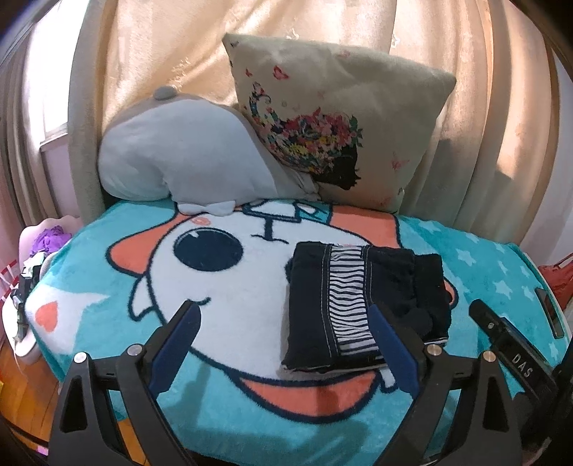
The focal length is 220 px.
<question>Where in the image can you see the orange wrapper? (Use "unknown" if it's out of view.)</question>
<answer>unknown</answer>
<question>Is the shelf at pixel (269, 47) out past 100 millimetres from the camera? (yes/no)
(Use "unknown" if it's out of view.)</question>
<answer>unknown</answer>
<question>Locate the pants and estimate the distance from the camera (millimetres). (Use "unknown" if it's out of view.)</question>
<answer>(361, 304), 183 millimetres</answer>
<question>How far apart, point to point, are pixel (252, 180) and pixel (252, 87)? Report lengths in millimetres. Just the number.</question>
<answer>157</answer>
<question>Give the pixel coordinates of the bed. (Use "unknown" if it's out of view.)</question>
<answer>(107, 273)</answer>
